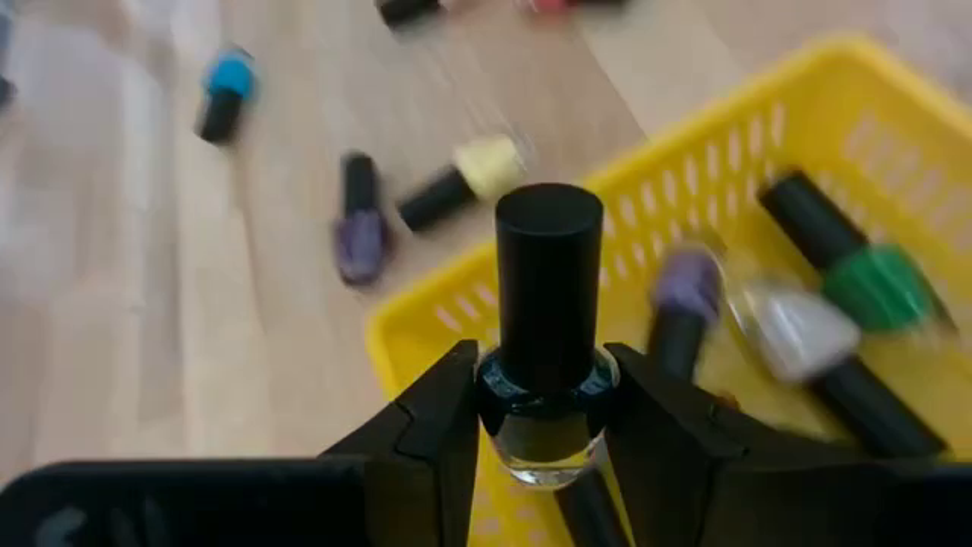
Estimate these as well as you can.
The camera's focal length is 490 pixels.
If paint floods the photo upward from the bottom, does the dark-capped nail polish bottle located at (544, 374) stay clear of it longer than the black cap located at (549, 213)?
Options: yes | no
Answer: no
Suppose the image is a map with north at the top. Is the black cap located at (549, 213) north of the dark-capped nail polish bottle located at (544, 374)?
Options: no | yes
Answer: yes
